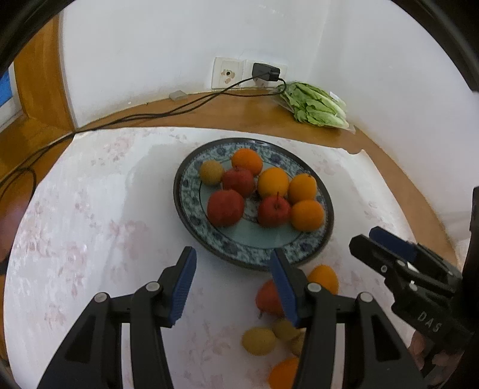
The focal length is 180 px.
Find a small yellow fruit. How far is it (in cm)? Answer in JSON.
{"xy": [211, 171], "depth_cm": 17.7}
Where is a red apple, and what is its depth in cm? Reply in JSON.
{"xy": [267, 299], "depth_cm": 11.2}
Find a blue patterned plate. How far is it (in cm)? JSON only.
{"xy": [240, 248], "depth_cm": 15.5}
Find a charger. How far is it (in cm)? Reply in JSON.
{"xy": [265, 72], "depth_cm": 37.3}
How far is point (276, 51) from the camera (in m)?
0.39
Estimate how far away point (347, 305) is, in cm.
6.1
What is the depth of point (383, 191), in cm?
26.0
